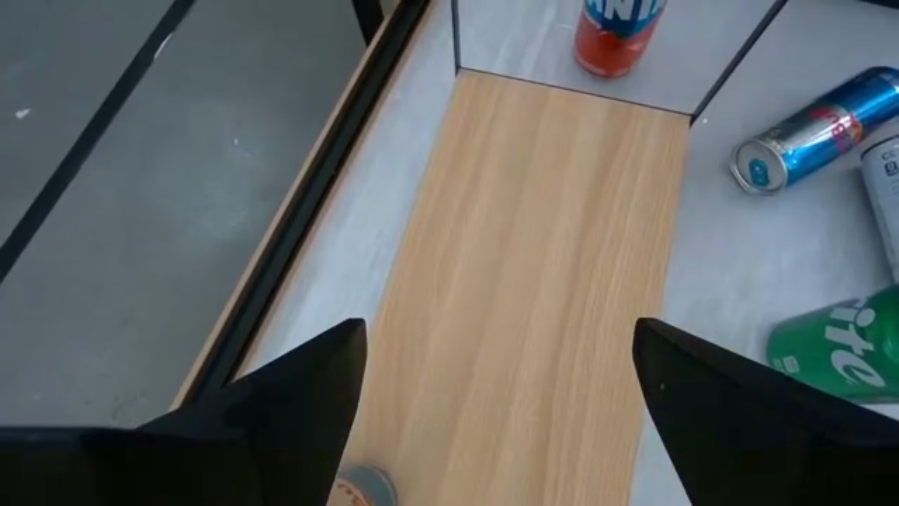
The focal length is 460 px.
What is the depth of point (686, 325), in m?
0.36
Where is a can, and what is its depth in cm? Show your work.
Position in the image: (784, 153)
Opposite edges: (806, 106), (836, 157)
Size in pixels = √((836 - 806)² + (157 - 106)²) = 59 px
Actual size ≈ 4.7 cm
Distance from the camera = focal length · actual size / size in pixels = 460 · 4.7 / 59 = 36.6 cm
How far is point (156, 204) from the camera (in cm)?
131.4
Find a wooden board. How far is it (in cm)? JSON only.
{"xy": [500, 406], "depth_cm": 30.8}
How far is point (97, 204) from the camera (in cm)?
132.2
